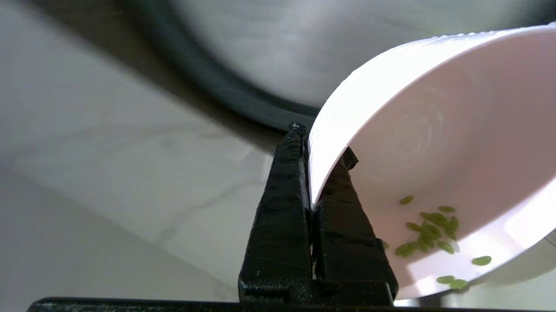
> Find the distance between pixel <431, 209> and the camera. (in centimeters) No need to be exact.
19 centimeters
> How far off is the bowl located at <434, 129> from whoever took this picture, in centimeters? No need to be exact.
17 centimeters
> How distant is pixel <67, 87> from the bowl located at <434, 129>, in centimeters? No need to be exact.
45 centimeters
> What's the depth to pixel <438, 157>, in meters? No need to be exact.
0.18 meters
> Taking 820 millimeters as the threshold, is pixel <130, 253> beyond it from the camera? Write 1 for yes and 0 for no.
0
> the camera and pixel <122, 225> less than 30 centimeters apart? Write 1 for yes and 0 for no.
0
